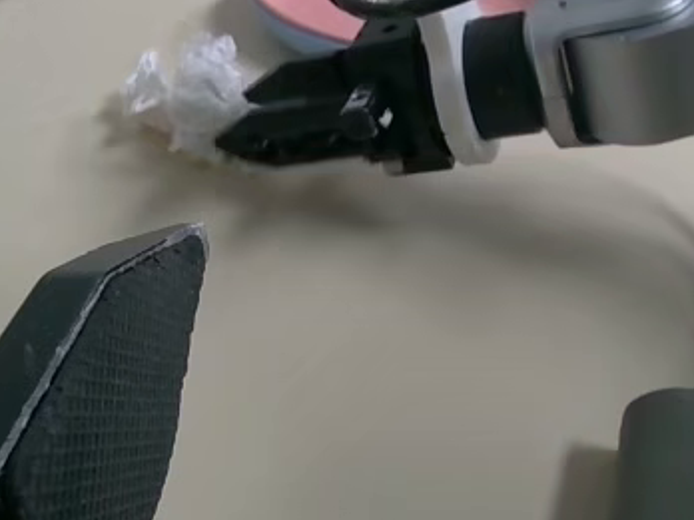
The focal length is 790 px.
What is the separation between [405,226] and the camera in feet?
1.100

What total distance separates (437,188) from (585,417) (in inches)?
5.23

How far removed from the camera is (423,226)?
0.336 m

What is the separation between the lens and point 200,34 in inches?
18.83

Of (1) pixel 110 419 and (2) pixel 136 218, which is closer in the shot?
(1) pixel 110 419

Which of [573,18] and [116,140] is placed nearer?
[573,18]

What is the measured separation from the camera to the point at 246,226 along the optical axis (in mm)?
331

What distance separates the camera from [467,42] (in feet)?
0.951

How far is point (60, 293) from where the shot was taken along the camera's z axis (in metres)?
0.077

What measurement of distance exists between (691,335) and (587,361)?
46mm

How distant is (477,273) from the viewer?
1.030 feet

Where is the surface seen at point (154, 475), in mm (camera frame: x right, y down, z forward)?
(-20, 23, 87)

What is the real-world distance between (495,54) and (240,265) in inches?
4.99

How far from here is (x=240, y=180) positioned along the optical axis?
0.356 metres

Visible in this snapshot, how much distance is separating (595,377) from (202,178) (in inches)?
7.40

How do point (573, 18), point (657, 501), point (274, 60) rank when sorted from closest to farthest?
point (657, 501), point (573, 18), point (274, 60)

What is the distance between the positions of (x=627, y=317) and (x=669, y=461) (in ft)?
0.293

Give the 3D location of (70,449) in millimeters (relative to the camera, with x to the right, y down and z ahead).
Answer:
(-23, 16, 69)

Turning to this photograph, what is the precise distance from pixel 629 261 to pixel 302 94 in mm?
154

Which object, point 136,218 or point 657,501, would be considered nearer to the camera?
point 657,501

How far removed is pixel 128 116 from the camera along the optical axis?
387 mm

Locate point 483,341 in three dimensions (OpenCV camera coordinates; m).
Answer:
(0.049, 0.029, 0.286)

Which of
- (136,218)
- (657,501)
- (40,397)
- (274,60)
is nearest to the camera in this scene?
(40,397)
